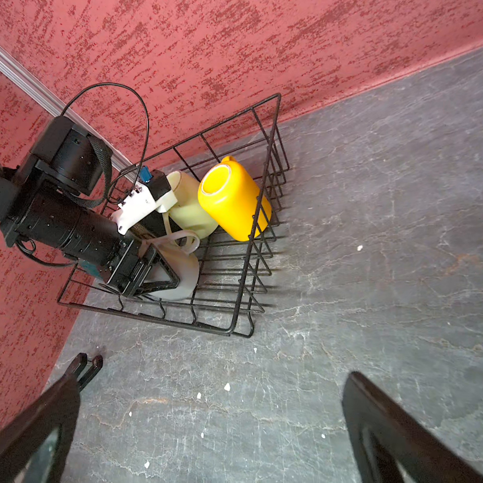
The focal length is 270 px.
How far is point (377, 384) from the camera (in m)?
0.269
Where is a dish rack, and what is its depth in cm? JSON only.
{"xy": [234, 264], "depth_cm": 46.1}
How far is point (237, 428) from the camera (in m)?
0.331
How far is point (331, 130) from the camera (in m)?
0.469
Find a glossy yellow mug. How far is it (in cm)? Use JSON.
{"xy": [229, 190], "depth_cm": 36.7}
